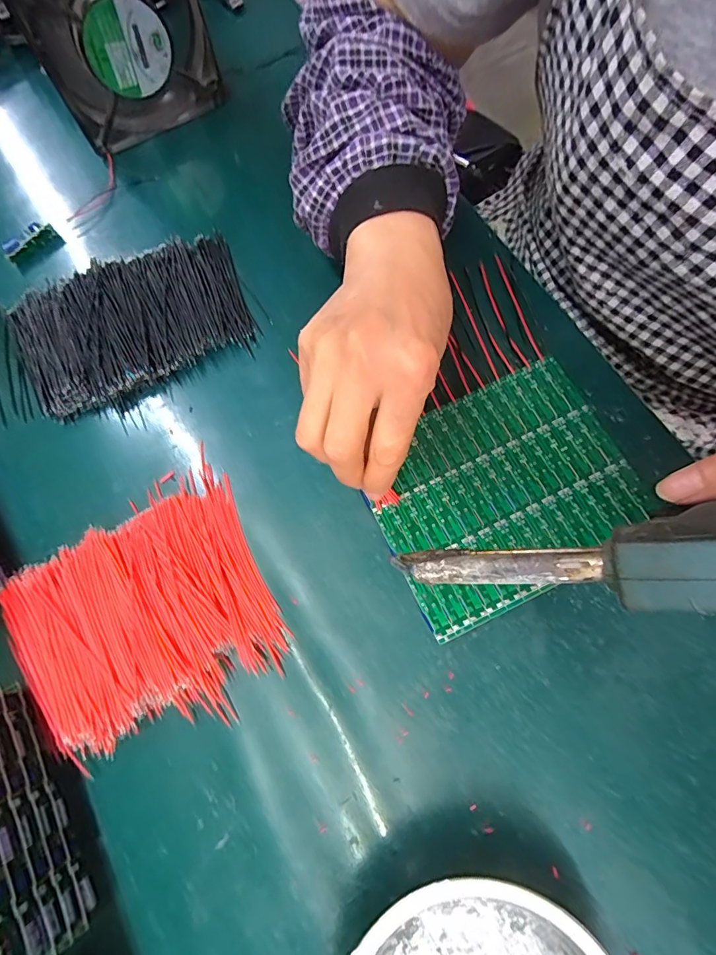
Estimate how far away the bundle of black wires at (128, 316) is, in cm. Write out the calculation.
Endpoints: (6, 372), (242, 288)
True size ≈ 17.9 cm
Apparent size = √((242 − 6)² + (372 − 288)²) = 251 px
Focal length ≈ 450 px
Distance from the camera = focal length × true size / apparent size = 450 × 17.9 / 251 = 32.1 cm
